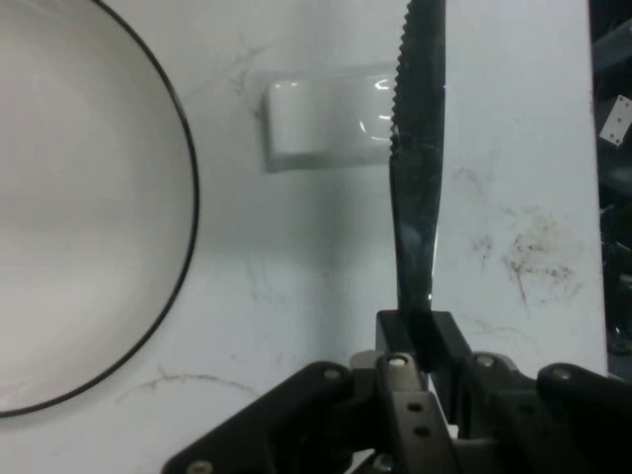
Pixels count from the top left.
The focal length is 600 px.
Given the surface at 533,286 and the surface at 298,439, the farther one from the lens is the surface at 533,286.
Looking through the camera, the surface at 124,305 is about 25 cm away.
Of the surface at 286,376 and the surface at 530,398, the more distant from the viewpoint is the surface at 286,376.
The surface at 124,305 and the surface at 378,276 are 11 cm apart.
